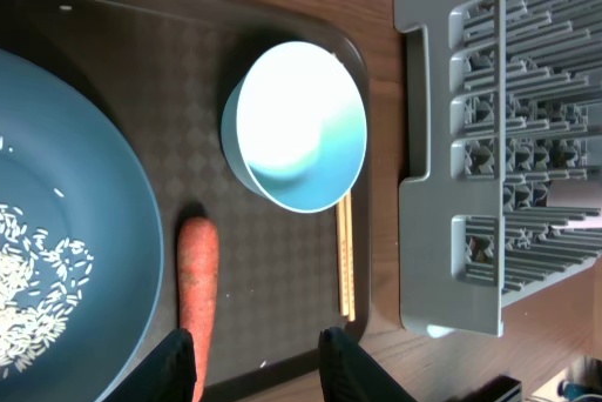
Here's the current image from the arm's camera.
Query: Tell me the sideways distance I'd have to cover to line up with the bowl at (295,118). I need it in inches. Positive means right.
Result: +1.2
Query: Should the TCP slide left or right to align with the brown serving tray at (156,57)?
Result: left
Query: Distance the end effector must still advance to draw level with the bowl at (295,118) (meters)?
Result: 0.243
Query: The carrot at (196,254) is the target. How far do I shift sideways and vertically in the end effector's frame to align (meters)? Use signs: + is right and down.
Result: -0.040, +0.065
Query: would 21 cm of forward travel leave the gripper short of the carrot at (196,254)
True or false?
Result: False
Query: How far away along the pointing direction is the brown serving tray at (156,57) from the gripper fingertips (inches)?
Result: 8.2
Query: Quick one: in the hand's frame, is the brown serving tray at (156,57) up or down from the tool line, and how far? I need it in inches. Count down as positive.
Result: -2.1
